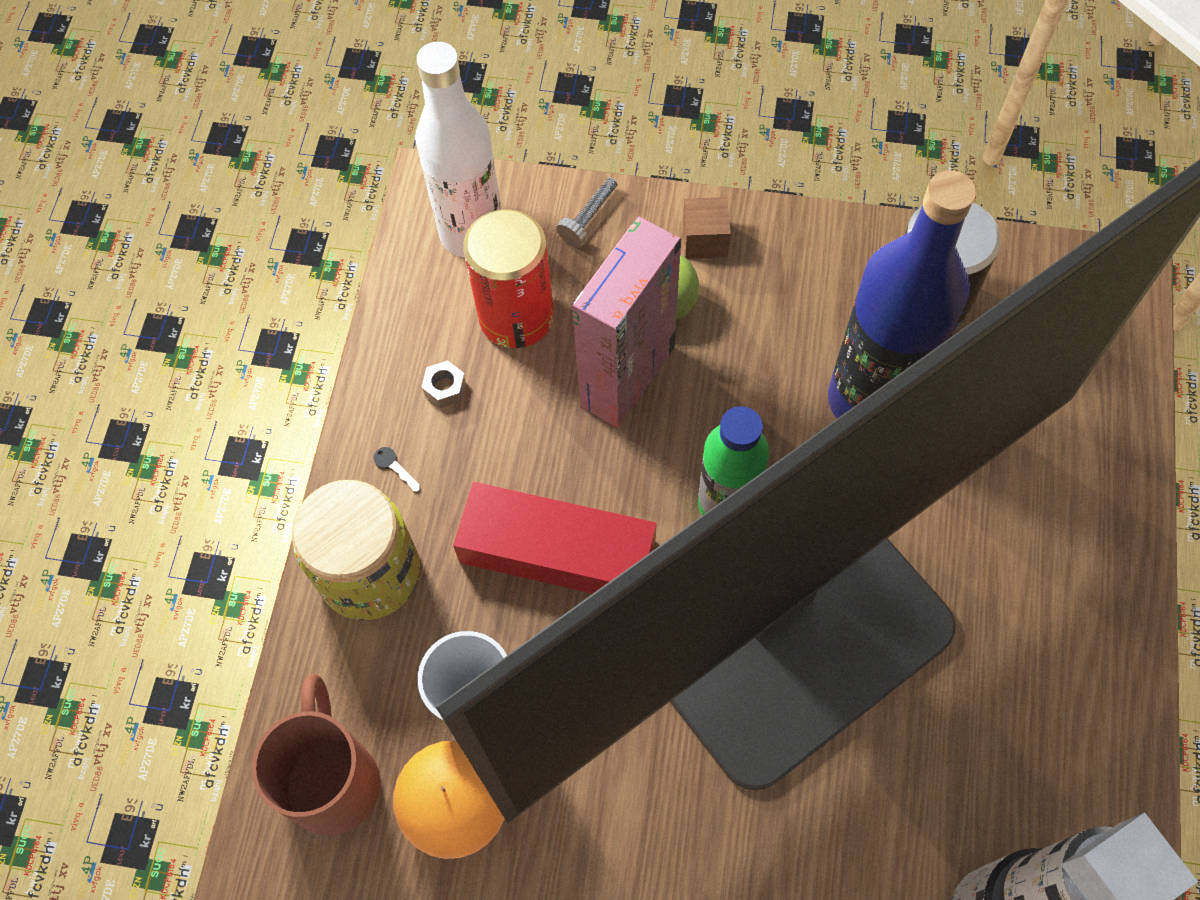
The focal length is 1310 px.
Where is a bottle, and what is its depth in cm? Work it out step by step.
Pixel: (906, 296)
Edge pixels: (860, 283), (960, 315)
Apparent size = √((960 − 860)² + (315 − 283)²) = 105 px
Actual size ≈ 7.3 cm
Depth = focal length × actual size ÷ apparent size = 1310 × 7.3 ÷ 105 = 91.1 cm
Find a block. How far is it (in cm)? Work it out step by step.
Pixel: (549, 538)
Edge pixels: (545, 582), (563, 502)
Apparent size = √((563 − 545)² + (582 − 502)²) = 82 px
Actual size ≈ 6.5 cm
Depth = focal length × actual size ÷ apparent size = 1310 × 6.5 ÷ 82 = 103.8 cm
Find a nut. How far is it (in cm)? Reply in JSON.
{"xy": [440, 374], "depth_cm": 111.9}
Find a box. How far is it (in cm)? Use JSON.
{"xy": [627, 320], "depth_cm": 96.2}
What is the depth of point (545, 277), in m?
1.07
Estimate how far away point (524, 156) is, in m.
2.09
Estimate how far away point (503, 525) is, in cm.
102.7
